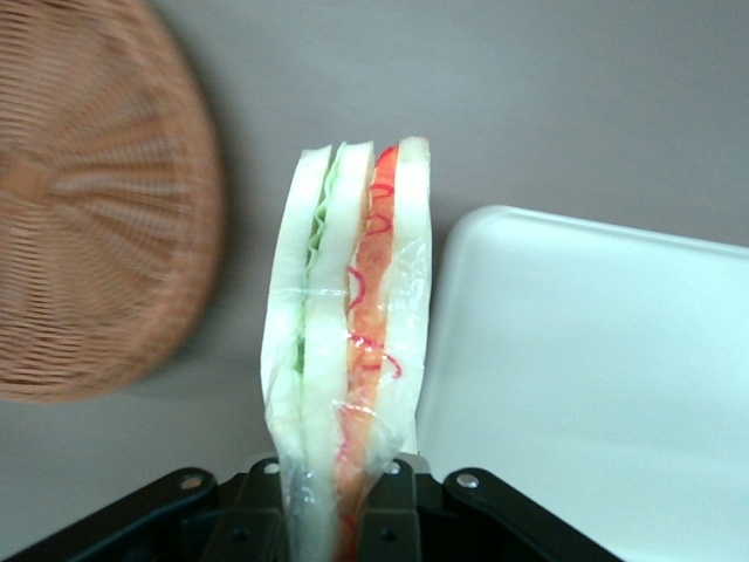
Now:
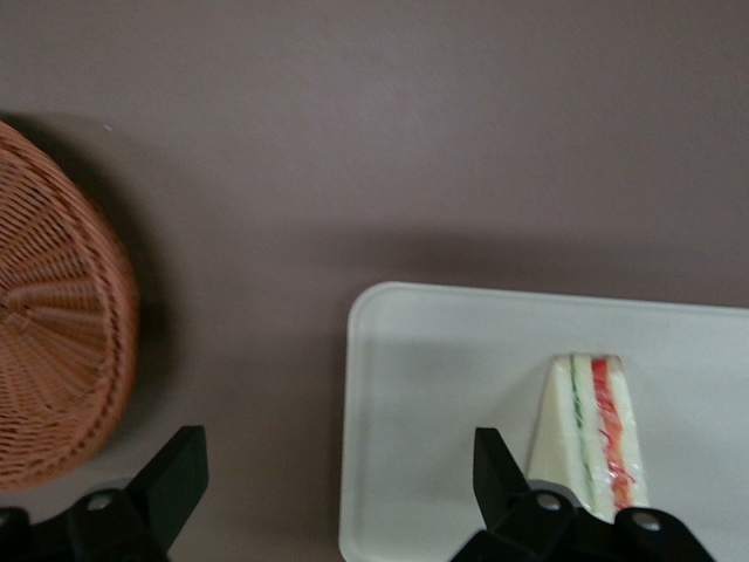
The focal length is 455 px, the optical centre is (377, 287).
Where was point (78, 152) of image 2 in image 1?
[178, 23]
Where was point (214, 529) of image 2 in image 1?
hidden
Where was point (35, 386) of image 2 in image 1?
[83, 292]
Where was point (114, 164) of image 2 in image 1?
[217, 43]
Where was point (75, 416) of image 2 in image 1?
[126, 330]
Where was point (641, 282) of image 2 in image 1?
out of view
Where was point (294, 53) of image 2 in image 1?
out of view
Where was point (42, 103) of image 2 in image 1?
out of view
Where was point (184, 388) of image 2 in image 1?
[251, 316]
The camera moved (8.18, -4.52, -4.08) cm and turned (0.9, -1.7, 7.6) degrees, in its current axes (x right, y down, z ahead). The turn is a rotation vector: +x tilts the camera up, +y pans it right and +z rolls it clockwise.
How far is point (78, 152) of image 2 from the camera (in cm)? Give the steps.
Same point in image 1: (178, 23)
Lens distortion: small
With the camera's turn undone = (178, 23) rotated by (-0.9, 1.7, -7.6) degrees = (164, 63)
Disparity in y = 63 − 152 = -89 px
Pixels from centre = 63 − 287 = -224 px
Depth = (focal length × move down − pixels from centre × move ahead) ÷ disparity = (455 × (-4.52) − (-224) × (-4.08)) ÷ (-89) = (-2056.6 − 913.92) ÷ (-89) = -2970.52 ÷ (-89) = 33.4 cm
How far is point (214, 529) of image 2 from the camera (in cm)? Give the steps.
Same point in image 1: hidden, so can't triangulate
Estimated depth ≈ 40.9 cm
